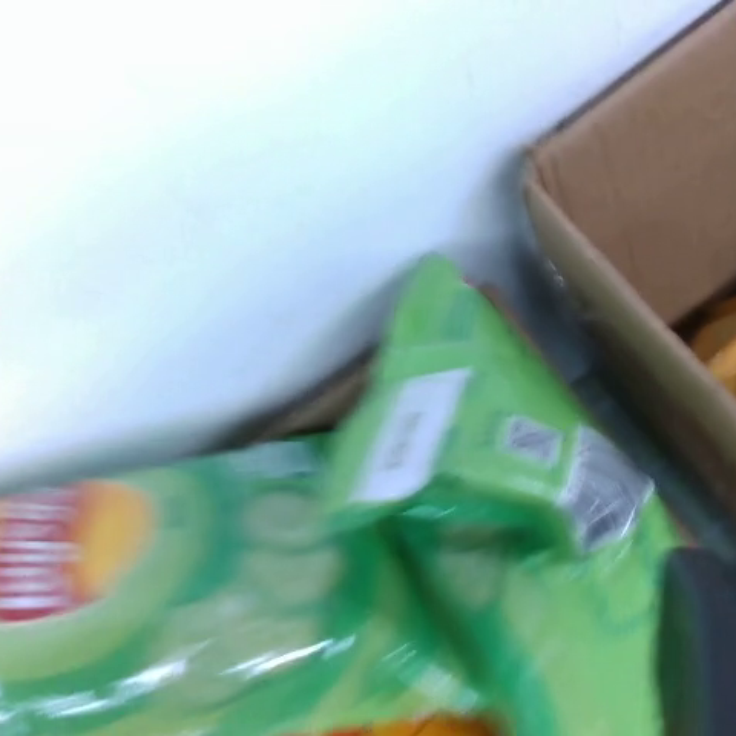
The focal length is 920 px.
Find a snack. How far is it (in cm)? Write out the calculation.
Pixel: (465, 410)
Edges: (372, 383), (638, 507)
Size in pixels = √((638 - 372)² + (507 - 383)²) = 293 px
True size ≈ 8.8 cm
Distance from the camera = focal length × true size / size in pixels = 920 × 8.8 / 293 = 27.6 cm
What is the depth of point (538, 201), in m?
0.312
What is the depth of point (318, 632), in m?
0.261
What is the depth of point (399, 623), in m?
0.263
